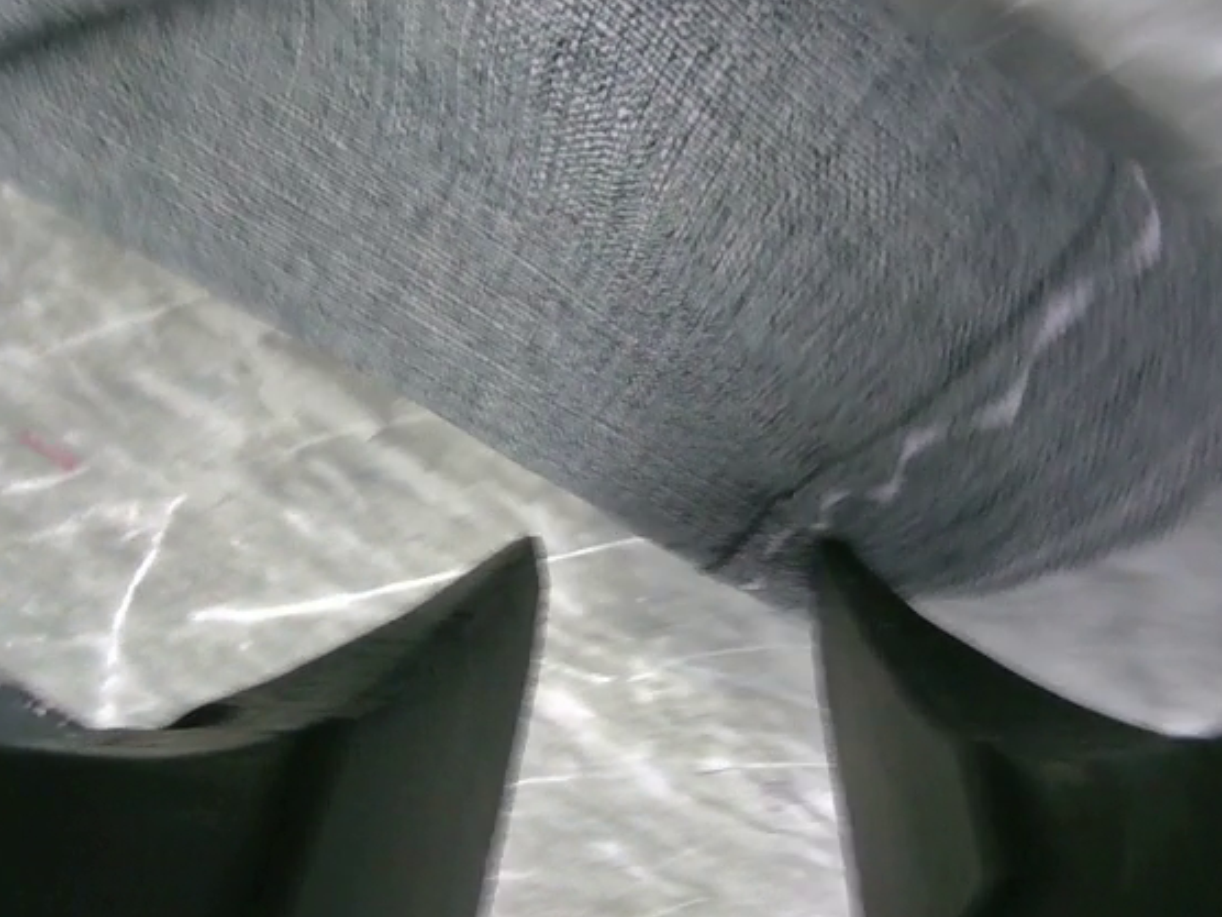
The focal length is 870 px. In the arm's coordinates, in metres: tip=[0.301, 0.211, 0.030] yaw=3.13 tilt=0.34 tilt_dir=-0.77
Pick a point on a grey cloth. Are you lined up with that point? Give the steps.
Grey cloth: pixel (728, 251)
Spot straight below the gripper: (695, 513)
Offset right in the picture ≈ 0.005 m
Offset up in the picture ≈ 0.052 m
Picture right, in the arm's axes = (cos(yaw), sin(yaw)) = (cos(3.13), sin(3.13)) = (-1.000, 0.012)
Picture up, in the arm's axes = (-sin(yaw), cos(yaw)) = (-0.012, -1.000)
Move = offset right × picture right + offset up × picture up = 0.005 × (-1.000, 0.012) + 0.052 × (-0.012, -1.000) = (-0.006, -0.052) m
New position = tip + move = (0.301, 0.211) + (-0.006, -0.052) = (0.295, 0.159) m
Distance to move = √((-0.006)² + (-0.052)²) = 0.052 m
Lined up (within 0.02 m)? 0.052 ≥ 0.02, so no
